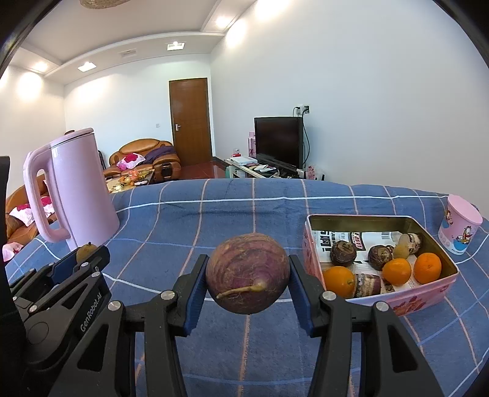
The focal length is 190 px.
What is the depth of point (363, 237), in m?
0.257
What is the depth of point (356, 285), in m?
0.153
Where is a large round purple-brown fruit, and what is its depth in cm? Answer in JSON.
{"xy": [248, 269], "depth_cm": 8.6}
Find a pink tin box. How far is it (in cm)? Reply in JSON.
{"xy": [332, 222], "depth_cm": 26.0}
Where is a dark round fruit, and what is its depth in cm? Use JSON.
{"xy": [343, 251], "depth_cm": 21.5}
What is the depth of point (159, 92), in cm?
318.4
